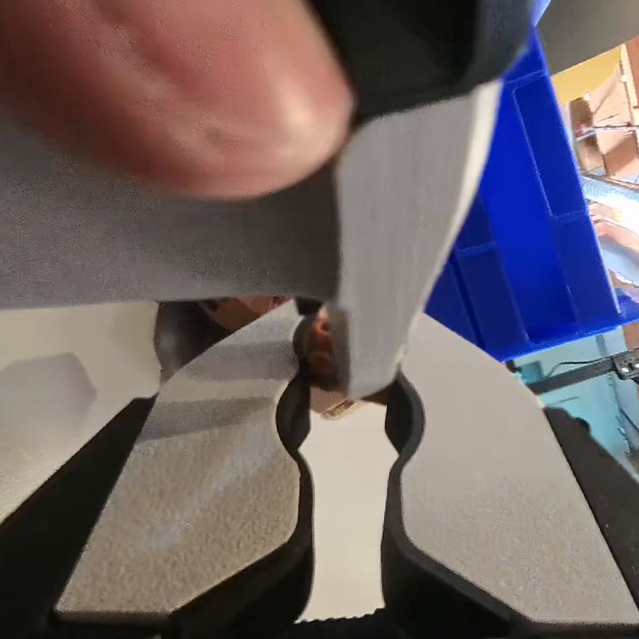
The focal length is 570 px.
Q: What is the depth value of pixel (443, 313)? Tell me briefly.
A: 32.0 centimetres or so.
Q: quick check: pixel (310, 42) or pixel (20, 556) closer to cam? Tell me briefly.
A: Pixel (310, 42), I think.
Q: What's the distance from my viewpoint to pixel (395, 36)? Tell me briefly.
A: Around 4.1 centimetres.
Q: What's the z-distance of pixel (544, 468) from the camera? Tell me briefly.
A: Depth: 8.1 centimetres.
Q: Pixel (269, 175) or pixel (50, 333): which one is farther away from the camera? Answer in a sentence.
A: Pixel (50, 333) is more distant.
